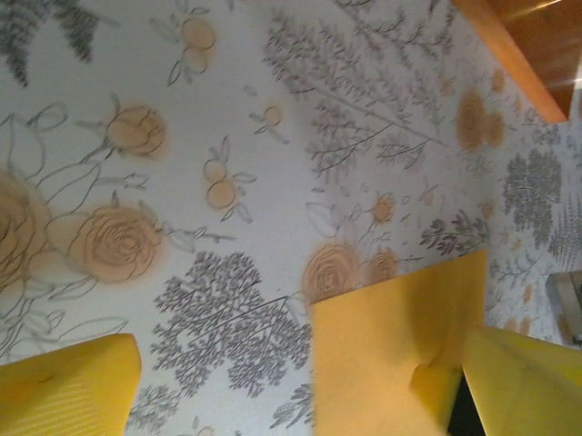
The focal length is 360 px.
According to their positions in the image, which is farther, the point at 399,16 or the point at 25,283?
the point at 399,16

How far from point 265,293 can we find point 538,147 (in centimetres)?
34.0

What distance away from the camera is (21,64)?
0.102 metres

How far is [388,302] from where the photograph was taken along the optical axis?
22.0cm

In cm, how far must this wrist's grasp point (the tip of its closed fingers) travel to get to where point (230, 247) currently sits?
6.7

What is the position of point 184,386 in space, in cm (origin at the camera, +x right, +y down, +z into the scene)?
(-4.4, 6.8, 14.2)

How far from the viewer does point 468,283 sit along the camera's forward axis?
28.4 cm

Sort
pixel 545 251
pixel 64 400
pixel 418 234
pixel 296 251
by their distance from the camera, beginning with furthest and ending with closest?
1. pixel 545 251
2. pixel 418 234
3. pixel 296 251
4. pixel 64 400

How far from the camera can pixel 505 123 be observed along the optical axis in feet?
0.986

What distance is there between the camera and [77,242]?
115 millimetres

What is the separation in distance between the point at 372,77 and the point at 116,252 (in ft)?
0.509

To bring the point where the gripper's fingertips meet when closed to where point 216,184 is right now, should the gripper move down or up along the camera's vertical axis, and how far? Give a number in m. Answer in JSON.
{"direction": "up", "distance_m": 0.048}

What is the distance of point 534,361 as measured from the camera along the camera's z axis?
7.1 cm

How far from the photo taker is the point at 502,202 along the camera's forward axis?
12.20 inches

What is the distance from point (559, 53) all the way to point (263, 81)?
1.047 ft

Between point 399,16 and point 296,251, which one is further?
point 399,16

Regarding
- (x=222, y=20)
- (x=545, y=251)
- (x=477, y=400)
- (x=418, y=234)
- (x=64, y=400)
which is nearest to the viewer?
(x=64, y=400)

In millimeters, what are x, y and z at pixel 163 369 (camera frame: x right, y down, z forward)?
(-51, 58, 136)

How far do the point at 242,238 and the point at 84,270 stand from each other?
0.060m

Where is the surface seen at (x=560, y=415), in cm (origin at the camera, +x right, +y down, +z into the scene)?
(4.6, 3.4, 6.1)

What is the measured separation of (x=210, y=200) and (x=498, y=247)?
27.8 cm

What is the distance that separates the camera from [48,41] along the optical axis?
4.17 inches

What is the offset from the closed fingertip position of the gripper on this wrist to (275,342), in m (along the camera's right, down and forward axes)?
(-0.010, 0.025, 0.075)

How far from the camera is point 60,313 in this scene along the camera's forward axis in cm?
11.4

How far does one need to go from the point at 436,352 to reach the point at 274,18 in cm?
24.5

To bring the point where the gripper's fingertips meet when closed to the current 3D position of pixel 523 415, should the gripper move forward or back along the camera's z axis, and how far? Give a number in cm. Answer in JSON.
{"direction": "back", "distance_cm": 2.3}
